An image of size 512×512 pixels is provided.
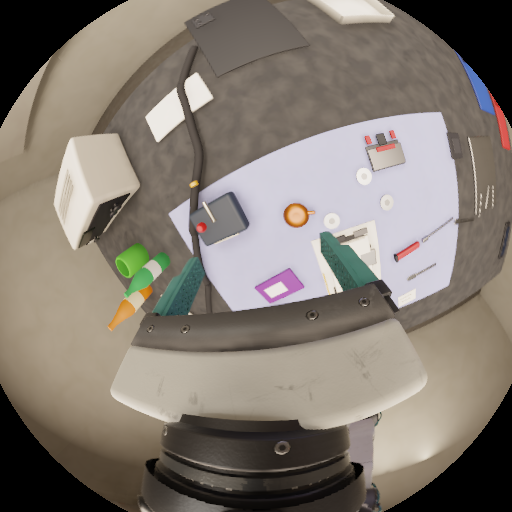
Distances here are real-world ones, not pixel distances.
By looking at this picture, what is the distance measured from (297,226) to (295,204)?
48 millimetres

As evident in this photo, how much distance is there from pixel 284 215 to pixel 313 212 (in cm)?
6.1

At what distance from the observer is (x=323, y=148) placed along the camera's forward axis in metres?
0.274

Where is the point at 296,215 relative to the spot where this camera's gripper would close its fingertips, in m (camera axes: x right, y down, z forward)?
(0.081, -0.082, 0.190)

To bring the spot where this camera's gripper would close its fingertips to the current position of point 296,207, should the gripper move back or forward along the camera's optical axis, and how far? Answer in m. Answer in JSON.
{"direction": "forward", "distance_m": 0.182}

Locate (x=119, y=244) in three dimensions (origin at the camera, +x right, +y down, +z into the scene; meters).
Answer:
(-0.548, -0.046, 0.540)

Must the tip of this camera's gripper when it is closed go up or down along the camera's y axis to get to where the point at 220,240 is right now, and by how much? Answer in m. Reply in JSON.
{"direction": "up", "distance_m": 0.034}

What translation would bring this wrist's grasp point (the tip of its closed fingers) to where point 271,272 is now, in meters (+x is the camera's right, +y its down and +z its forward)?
(0.038, 0.044, 0.291)

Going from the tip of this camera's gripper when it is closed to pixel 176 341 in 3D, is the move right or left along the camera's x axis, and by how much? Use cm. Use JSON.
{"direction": "left", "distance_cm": 3.4}

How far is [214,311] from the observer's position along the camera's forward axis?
1.935 ft

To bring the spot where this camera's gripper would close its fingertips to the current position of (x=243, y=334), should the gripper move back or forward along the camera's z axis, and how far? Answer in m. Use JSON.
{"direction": "back", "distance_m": 0.097}

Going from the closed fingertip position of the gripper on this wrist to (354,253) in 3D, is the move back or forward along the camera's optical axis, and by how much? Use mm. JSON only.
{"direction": "back", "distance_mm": 51}

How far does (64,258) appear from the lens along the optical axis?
1040mm

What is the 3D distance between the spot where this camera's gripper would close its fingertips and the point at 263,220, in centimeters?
23.9

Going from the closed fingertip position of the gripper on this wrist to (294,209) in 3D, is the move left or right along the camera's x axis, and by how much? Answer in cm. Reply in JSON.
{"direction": "right", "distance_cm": 7.6}

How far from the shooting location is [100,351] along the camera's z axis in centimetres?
113.1

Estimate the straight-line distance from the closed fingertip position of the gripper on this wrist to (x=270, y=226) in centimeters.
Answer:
24.0

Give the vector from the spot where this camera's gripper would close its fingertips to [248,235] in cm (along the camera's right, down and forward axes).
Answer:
(-2.0, -4.7, 25.1)

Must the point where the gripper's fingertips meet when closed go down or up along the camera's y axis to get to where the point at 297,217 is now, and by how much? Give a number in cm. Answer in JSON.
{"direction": "up", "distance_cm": 7.8}

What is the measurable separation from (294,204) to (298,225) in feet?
0.150
